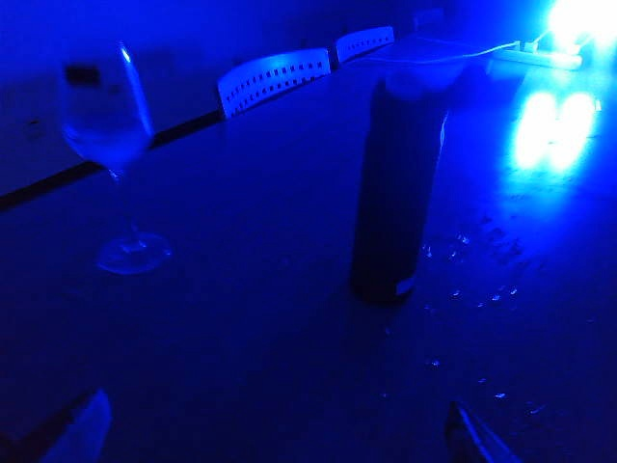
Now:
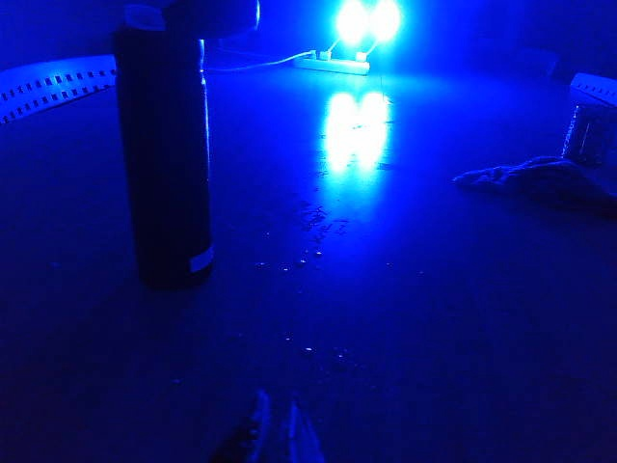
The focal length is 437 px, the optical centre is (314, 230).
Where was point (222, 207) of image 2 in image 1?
hidden
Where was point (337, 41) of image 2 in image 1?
[546, 33]
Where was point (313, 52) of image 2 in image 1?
[517, 43]
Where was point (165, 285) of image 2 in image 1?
[371, 300]
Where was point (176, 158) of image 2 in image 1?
[405, 202]
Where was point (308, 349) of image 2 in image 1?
[501, 396]
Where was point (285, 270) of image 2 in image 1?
[479, 306]
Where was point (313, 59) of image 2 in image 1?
[517, 50]
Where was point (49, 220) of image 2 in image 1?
[278, 218]
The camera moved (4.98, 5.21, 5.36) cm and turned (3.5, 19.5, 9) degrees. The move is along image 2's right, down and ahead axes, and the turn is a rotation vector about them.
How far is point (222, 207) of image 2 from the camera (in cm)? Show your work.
Same point in image 1: hidden, so can't triangulate
Estimated depth ≈ 53.9 cm
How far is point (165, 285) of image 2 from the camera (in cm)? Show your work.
Same point in image 1: (371, 300)
Lens distortion: small
With the camera's turn undone = (371, 300) rotated by (-3.5, -19.5, -9) degrees = (234, 331)
Parallax in x = 234 − 165 = 69 px
Pixels from centre = 234 − 314 = -80 px
Depth = (focal length × move right − pixels from centre × move ahead) ÷ parallax = (437 × 4.98 − (-80) × 5.36) ÷ 69 = (2176.26 − (-428.8)) ÷ 69 = 2605.06 ÷ 69 = 37.8 cm
